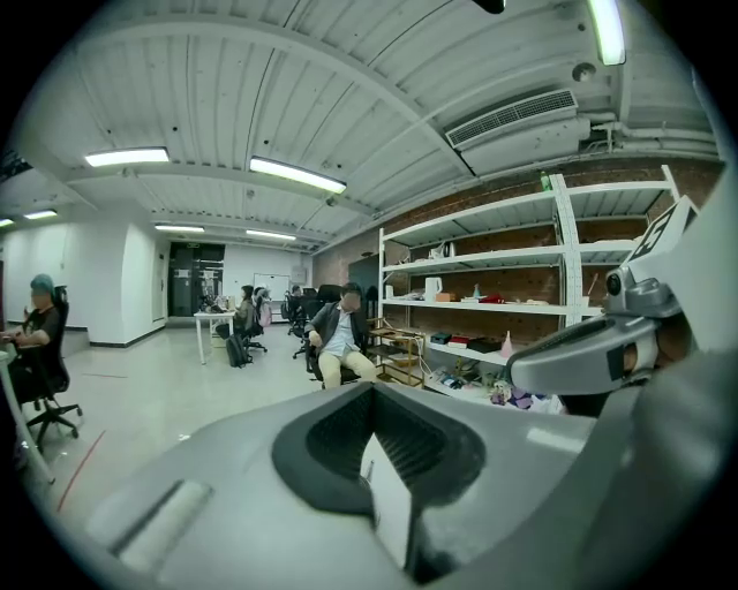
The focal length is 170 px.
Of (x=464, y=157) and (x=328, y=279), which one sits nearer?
(x=464, y=157)

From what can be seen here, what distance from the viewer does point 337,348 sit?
1.478 m

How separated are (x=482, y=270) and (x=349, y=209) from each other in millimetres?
2424

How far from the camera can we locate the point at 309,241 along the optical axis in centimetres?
486.0

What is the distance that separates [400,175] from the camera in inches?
88.74

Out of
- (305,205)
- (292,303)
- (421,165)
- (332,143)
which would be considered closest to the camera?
(332,143)

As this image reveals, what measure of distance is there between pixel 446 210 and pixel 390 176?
97.6 centimetres

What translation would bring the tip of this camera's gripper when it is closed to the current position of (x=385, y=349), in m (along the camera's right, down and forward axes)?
(0.155, 0.538, 1.790)

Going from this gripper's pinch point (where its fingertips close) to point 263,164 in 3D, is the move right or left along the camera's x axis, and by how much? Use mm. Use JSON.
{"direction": "left", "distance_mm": 1158}

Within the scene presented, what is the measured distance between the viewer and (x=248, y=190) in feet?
7.784

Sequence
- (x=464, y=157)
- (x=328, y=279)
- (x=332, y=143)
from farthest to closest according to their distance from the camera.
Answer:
(x=328, y=279) > (x=332, y=143) > (x=464, y=157)

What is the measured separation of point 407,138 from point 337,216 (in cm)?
243.9

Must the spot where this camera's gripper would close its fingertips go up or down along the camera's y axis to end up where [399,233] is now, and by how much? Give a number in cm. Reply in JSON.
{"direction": "up", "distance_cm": 82.1}

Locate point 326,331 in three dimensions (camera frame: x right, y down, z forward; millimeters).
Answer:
(-403, 314, 1549)

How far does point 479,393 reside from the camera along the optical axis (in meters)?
1.337

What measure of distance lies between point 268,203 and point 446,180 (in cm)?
324.0

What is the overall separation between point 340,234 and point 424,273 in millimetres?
2993

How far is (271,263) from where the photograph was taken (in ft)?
15.432

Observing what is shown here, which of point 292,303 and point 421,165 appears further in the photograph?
point 292,303

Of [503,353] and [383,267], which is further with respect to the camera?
[383,267]

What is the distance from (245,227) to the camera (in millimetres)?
3444

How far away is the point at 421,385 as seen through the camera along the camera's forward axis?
5.379 feet

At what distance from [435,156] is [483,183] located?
2.289ft

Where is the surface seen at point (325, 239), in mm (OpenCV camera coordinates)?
(-1285, -1648, 4726)

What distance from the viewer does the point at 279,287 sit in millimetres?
4827

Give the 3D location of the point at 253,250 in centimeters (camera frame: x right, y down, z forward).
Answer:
(-339.3, -134.0, 438.1)

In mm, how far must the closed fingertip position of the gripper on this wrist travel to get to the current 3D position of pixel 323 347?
1506
